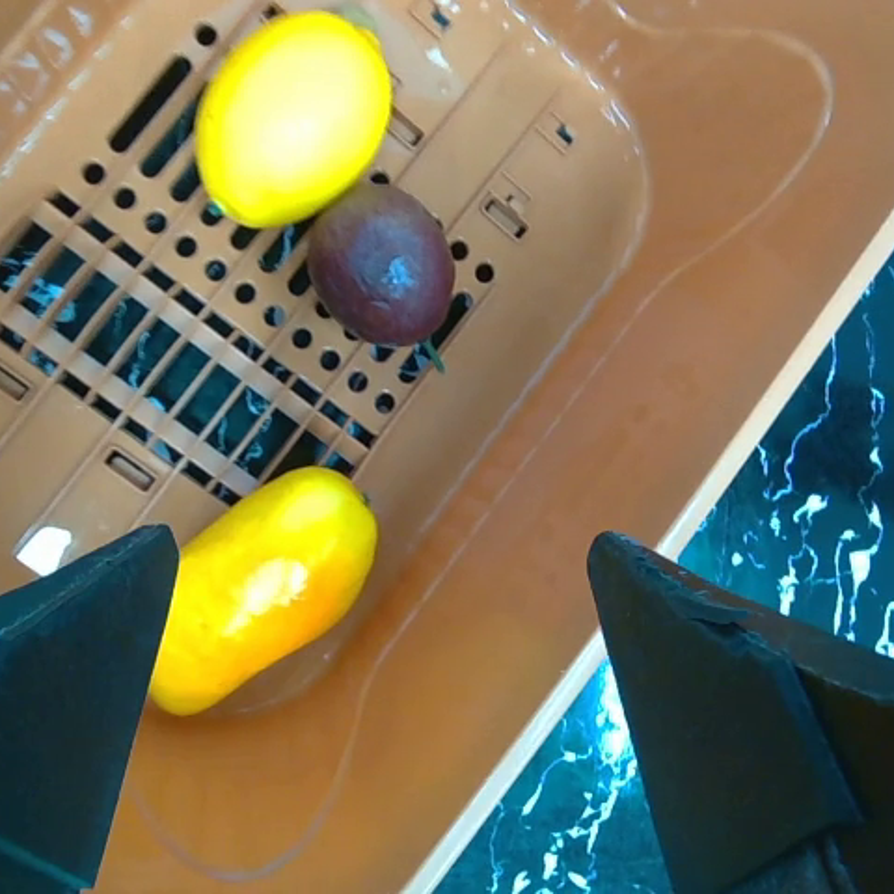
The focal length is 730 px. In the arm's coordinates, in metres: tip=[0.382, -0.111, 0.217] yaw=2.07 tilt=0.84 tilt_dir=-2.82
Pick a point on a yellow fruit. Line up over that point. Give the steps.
Yellow fruit: at (297, 103)
Spot straight below the gripper: (317, 490)
Gap right in the image ≈ -0.010 m
Gap up in the image ≈ 0.140 m
Image right, in the arm's axes = (cos(yaw), sin(yaw)) = (cos(2.07), sin(2.07)) = (-0.479, 0.878)
Image up, in the arm's axes = (-sin(yaw), cos(yaw)) = (-0.878, -0.479)
Move = gap right × image right + gap up × image up = -0.010 × (-0.479, 0.878) + 0.140 × (-0.878, -0.479) = (-0.118, -0.076) m
Target = tip + move = (0.382, -0.111) + (-0.118, -0.076) = (0.264, -0.187) m
Length of the move = √((-0.118)² + (-0.076)²) = 0.140 m
Lined up already (within 0.02 m)? 0.140 ≥ 0.02, so no
